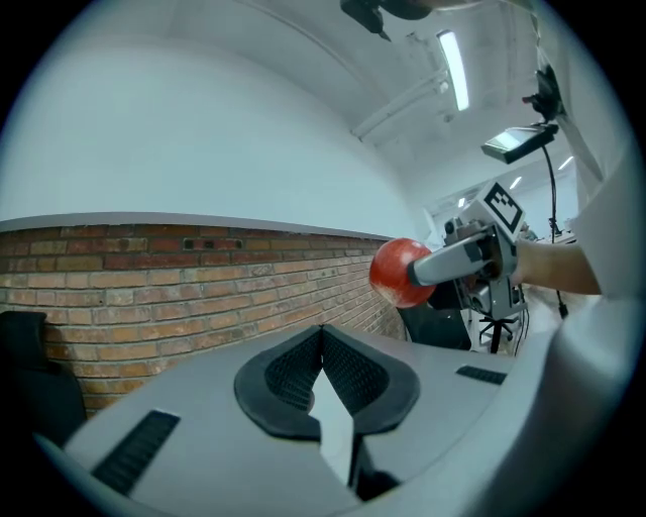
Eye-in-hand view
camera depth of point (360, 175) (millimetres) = 1345
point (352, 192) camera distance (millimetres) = 1117
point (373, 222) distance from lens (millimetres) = 1235
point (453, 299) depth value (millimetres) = 171
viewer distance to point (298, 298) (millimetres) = 731
